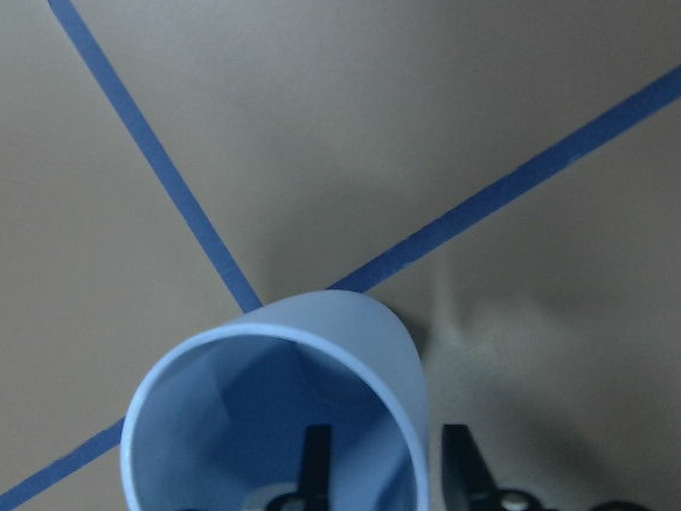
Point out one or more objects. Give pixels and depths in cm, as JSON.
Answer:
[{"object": "cup", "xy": [276, 448], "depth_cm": 20.8}]

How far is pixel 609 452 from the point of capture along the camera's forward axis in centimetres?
22.6

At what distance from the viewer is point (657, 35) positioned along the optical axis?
0.193 m

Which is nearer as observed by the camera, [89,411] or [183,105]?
[183,105]

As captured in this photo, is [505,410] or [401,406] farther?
[505,410]

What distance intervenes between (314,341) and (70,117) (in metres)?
0.179

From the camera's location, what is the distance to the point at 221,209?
0.794 feet

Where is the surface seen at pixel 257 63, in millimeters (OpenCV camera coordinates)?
(-35, -80, 229)

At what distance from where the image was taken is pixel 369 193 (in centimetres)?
22.6

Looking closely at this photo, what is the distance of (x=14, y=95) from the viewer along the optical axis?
25.5 cm

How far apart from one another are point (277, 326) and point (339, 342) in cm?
1.7

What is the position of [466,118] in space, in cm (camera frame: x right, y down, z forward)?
(4.9, -5.4, 21.3)

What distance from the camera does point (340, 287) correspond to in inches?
9.23

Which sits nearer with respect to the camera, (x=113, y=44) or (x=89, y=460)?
(x=113, y=44)

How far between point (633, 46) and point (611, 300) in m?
0.096

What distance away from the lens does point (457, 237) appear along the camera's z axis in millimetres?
222

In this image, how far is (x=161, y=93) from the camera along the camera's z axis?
0.240 metres

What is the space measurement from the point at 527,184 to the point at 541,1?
0.067m
